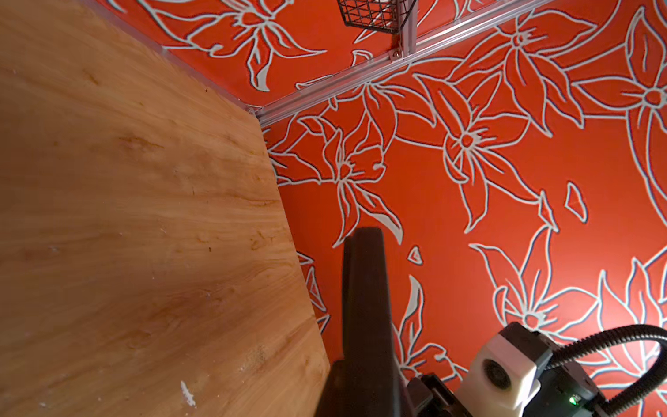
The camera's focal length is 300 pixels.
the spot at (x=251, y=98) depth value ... 71.4 cm
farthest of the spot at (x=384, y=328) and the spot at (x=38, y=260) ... The spot at (x=38, y=260)
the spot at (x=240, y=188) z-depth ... 54.9 cm
